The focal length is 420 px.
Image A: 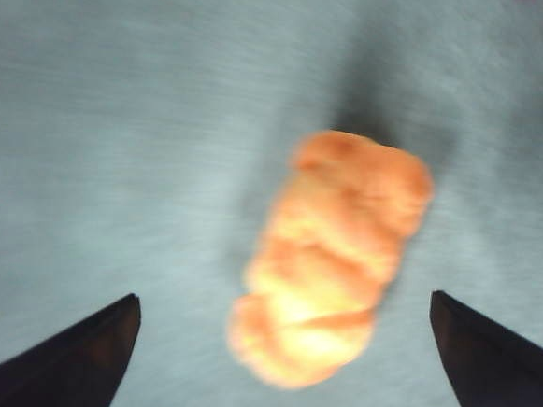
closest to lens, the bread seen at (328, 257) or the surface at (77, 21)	bread seen at (328, 257)
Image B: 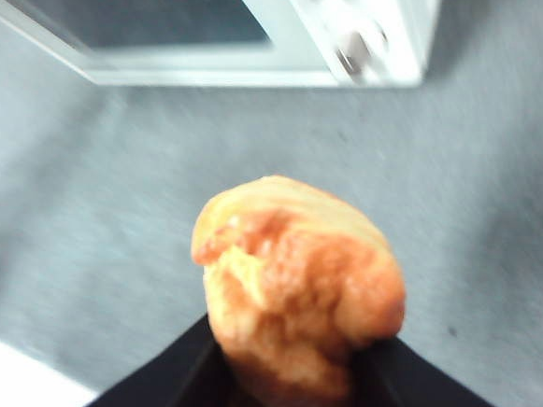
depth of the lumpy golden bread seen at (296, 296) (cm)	7.8
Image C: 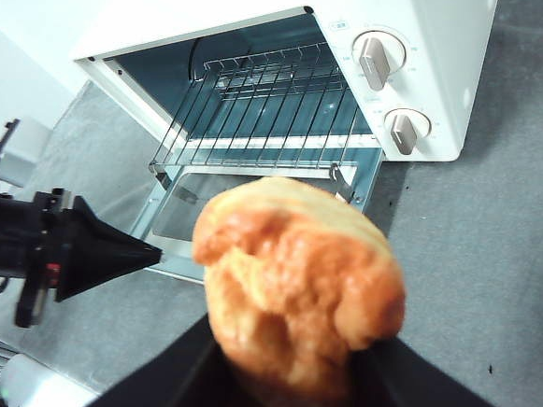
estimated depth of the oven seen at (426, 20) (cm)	26.3
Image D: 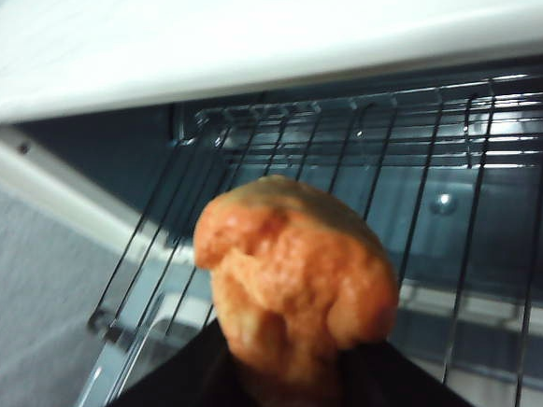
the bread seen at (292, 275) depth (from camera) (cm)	7.8
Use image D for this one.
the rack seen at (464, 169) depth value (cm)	24.0
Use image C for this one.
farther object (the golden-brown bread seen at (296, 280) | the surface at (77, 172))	surface at (77, 172)
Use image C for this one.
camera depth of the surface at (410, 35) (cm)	26.6
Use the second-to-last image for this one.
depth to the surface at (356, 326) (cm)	8.0
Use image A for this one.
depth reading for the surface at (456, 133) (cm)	18.1
